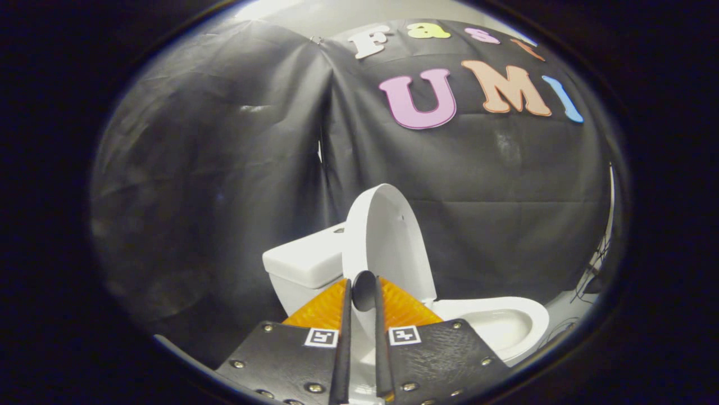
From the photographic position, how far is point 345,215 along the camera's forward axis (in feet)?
1.313

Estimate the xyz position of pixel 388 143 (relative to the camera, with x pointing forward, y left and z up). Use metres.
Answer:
(0.380, -0.055, 0.167)

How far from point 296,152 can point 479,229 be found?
39.3cm

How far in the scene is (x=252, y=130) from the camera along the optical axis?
26.2 centimetres

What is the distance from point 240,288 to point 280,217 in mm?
170

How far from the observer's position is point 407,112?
0.352 metres

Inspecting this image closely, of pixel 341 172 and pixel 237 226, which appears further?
pixel 341 172

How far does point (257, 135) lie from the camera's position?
0.269 metres

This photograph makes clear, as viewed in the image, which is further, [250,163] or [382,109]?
[382,109]

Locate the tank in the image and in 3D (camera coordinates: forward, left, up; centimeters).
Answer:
(303,261), at (11.7, 4.1, -4.1)

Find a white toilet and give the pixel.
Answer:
(505,323)

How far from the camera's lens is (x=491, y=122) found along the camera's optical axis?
0.262 meters

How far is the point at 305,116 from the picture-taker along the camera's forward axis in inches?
13.14

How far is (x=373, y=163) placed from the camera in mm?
395

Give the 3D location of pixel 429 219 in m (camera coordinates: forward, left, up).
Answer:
(0.355, -0.133, -0.023)

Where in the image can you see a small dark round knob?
(364, 289)

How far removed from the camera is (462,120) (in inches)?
11.61

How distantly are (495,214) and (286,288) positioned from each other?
1.172 feet

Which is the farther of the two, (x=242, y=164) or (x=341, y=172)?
(x=341, y=172)

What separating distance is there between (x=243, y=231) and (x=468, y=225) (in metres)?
0.410
